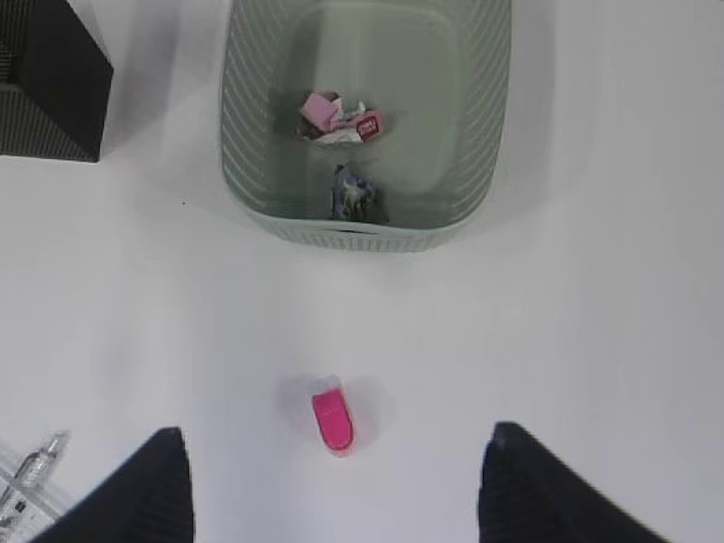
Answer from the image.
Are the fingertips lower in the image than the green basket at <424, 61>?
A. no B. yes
B.
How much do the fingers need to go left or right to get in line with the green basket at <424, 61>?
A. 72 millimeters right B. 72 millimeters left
A.
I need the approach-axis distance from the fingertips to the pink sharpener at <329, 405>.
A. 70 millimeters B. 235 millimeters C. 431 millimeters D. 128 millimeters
B.
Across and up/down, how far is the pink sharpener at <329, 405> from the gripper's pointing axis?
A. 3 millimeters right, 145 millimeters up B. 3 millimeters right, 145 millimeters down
B.
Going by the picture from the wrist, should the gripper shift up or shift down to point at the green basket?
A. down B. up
B.
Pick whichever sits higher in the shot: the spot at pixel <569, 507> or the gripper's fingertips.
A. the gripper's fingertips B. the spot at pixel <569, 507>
A.
